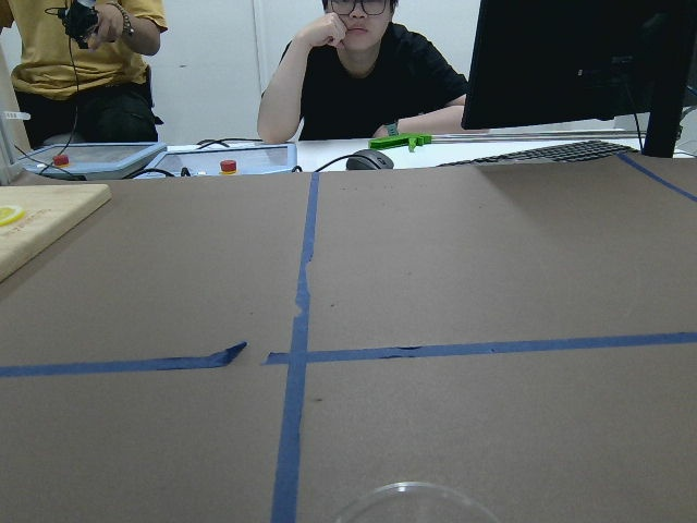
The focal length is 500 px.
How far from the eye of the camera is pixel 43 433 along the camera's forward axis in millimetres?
244

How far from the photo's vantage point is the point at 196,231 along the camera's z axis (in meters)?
0.480

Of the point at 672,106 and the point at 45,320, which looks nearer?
the point at 45,320

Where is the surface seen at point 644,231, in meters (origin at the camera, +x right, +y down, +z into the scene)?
(0.266, -0.026, 0.454)

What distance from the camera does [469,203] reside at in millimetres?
536

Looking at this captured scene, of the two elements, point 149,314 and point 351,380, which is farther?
point 149,314

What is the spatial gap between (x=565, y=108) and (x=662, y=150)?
14.7cm

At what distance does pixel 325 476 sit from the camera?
0.217m

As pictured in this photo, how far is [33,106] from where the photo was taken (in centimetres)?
155.5

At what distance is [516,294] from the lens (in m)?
0.357

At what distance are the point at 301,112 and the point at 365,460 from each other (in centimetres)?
121.4

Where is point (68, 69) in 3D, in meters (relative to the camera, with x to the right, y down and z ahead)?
(-0.863, -0.584, 1.539)

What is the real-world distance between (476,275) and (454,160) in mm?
755

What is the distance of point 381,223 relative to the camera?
487 millimetres

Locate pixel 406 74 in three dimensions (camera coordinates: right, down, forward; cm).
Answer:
(15.0, -48.6, 132.3)

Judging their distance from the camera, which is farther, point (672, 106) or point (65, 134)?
point (65, 134)

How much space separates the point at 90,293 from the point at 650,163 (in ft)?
2.153

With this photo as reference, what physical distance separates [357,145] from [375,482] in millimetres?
1112

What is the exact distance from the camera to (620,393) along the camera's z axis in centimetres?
26.0

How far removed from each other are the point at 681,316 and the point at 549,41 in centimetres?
48.7

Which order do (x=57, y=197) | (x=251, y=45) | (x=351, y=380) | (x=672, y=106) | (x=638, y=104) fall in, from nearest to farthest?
(x=351, y=380) < (x=57, y=197) < (x=672, y=106) < (x=638, y=104) < (x=251, y=45)

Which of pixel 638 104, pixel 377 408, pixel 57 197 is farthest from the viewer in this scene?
pixel 638 104

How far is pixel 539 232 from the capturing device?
45.7cm
